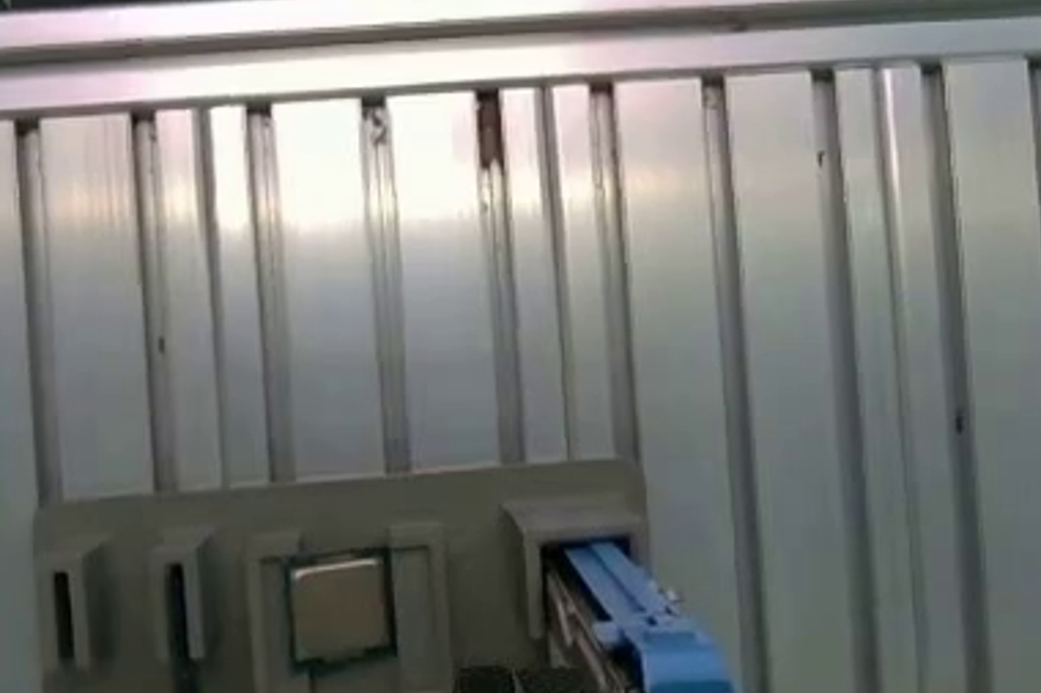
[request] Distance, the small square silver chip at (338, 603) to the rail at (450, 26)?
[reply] 201mm
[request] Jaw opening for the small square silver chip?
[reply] 32mm
